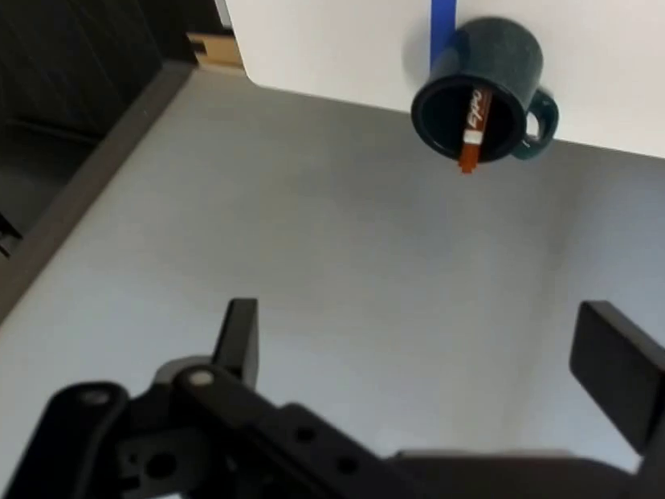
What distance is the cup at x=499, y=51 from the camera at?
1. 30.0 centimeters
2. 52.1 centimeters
2
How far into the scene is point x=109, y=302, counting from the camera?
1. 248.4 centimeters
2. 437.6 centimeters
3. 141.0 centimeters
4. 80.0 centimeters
3
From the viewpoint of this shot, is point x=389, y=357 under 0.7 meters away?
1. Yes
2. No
2
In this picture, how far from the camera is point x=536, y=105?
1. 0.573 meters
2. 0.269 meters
1
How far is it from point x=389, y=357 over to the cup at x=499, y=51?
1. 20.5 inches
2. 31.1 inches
2
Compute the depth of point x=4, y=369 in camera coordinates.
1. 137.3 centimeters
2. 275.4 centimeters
1
